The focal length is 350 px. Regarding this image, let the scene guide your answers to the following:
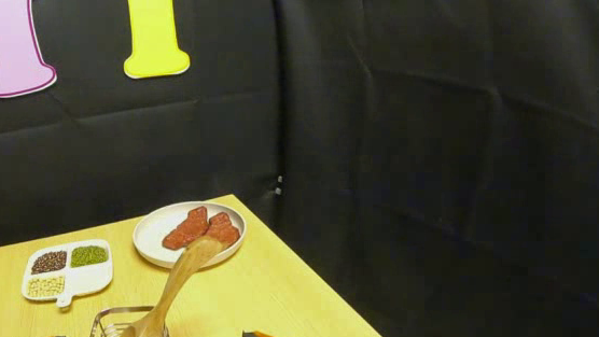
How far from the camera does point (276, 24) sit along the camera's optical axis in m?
0.96

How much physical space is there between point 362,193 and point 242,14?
0.63 meters

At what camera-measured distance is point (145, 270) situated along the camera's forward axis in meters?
0.49

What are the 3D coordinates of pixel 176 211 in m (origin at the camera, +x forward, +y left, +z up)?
(0.656, 0.244, -0.098)

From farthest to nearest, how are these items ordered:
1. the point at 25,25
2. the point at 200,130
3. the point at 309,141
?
the point at 309,141 → the point at 200,130 → the point at 25,25

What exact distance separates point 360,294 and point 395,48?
76.5 cm

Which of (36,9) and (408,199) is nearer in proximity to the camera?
(36,9)

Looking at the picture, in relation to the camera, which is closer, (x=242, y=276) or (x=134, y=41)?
(x=242, y=276)

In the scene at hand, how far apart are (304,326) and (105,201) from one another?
584mm

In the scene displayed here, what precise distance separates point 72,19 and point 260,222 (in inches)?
24.94

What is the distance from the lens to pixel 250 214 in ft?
2.26

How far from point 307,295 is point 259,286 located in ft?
0.25

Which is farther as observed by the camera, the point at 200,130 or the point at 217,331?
the point at 200,130

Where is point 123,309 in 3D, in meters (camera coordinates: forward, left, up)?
(0.298, 0.171, -0.169)

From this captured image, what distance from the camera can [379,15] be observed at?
0.80 m

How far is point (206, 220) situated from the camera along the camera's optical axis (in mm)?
630

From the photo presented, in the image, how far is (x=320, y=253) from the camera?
1.06 m

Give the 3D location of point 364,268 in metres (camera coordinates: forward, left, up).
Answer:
(0.978, -0.212, -0.316)

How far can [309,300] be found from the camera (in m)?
0.47

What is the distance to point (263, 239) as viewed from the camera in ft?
2.00

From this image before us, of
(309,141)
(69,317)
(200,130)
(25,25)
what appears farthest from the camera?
(309,141)

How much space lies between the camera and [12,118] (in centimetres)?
52.6

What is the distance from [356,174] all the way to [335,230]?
0.20 meters
